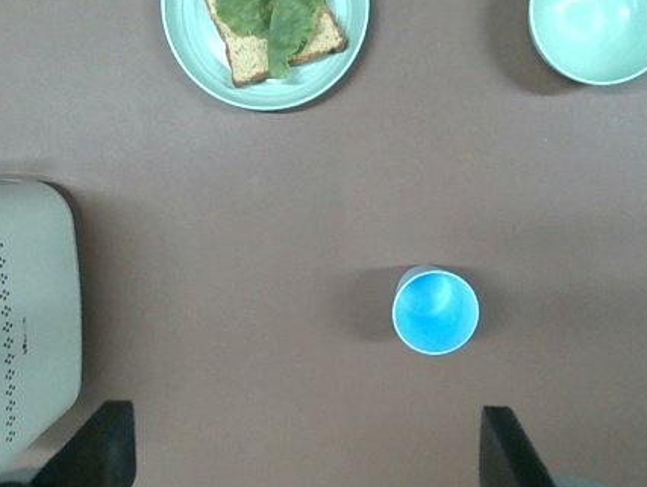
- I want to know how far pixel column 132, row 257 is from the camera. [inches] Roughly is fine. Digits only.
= 24
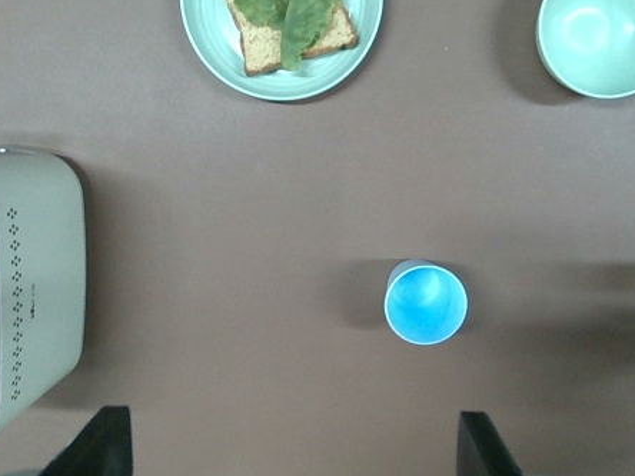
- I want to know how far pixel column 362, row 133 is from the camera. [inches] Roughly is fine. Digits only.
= 23
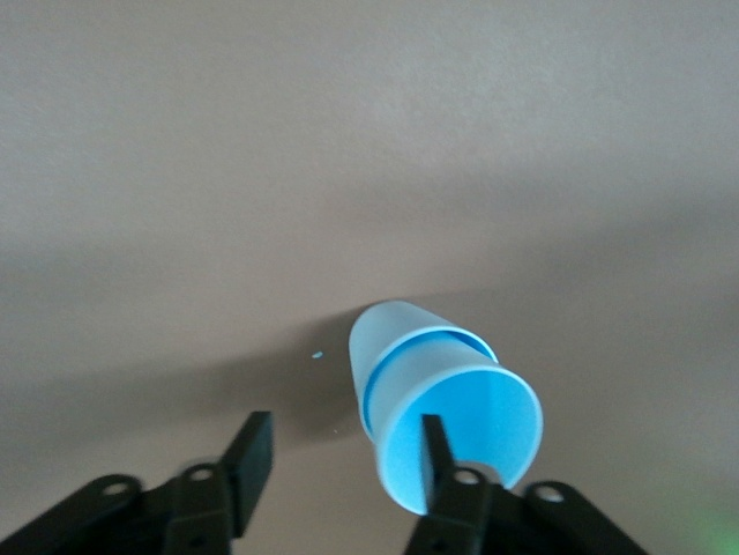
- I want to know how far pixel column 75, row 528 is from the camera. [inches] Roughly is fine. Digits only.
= 4
